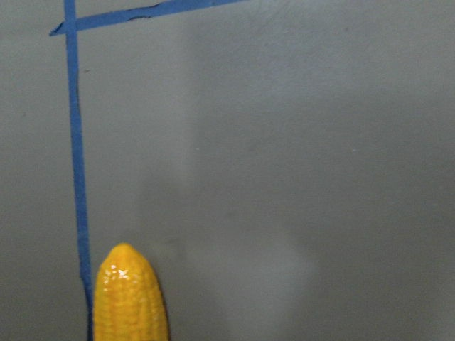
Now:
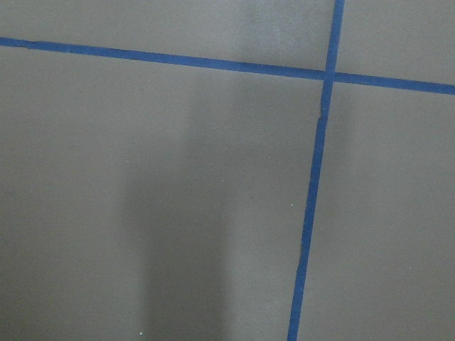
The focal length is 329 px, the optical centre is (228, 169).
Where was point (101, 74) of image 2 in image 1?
[276, 25]
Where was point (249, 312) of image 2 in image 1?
out of view
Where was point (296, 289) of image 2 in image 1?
out of view
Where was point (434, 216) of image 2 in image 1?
out of view
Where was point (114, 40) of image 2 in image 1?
out of view
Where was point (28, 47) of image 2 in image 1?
[155, 18]
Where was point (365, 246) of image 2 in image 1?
out of view
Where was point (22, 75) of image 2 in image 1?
[154, 60]
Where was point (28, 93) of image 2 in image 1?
[169, 84]
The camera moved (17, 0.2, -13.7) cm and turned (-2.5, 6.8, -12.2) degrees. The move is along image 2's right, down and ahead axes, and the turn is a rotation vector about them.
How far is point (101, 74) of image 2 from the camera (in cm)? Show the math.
In image 1: (276, 25)
Lens distortion: small
With the camera's turn undone = (276, 25) rotated by (2.5, -6.8, 12.2) degrees = (268, 20)
Disparity in x = 268 - 101 = 167 px
Pixels from centre = 268 - 228 = 40 px
Depth = (focal length * move right - pixels from centre * move ahead) / disparity = (329 * 17 - 40 * (-13.7)) / 167 = (5593 - (-548)) / 167 = 6141 / 167 = 36.8 cm
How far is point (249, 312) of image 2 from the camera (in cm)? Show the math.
In image 1: out of view, so can't triangulate
Estimated depth: about 35.8 cm
